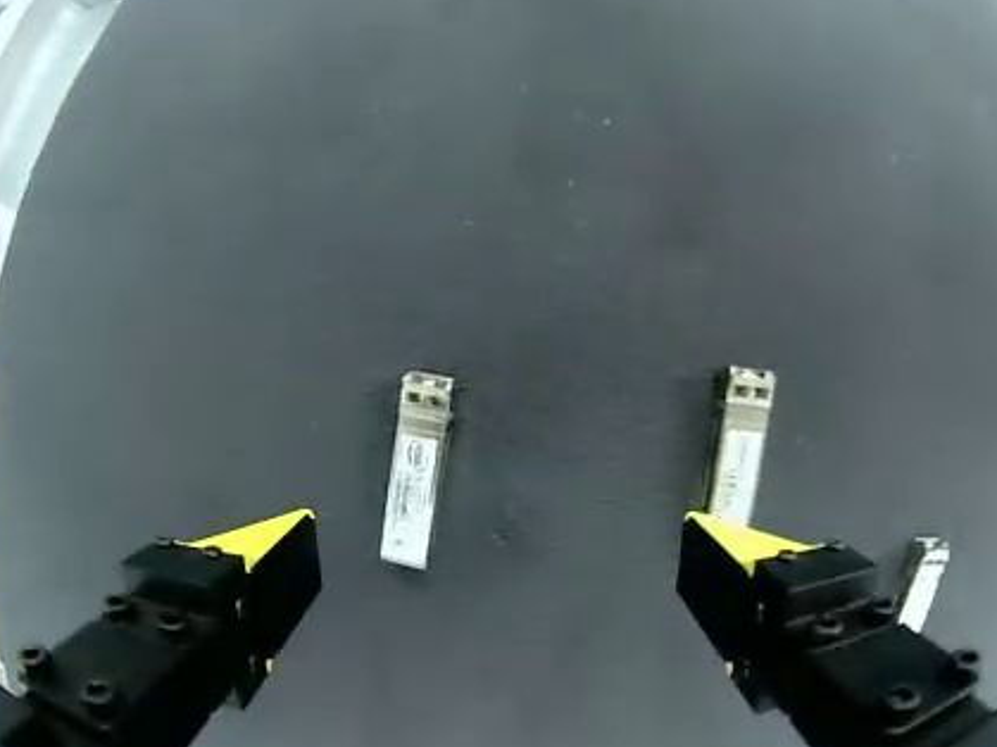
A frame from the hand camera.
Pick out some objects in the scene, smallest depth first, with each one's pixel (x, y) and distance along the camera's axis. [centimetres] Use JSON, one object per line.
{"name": "silver transceiver module", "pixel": [745, 400], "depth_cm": 12.6}
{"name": "silver transceiver module", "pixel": [424, 415], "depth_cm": 13.7}

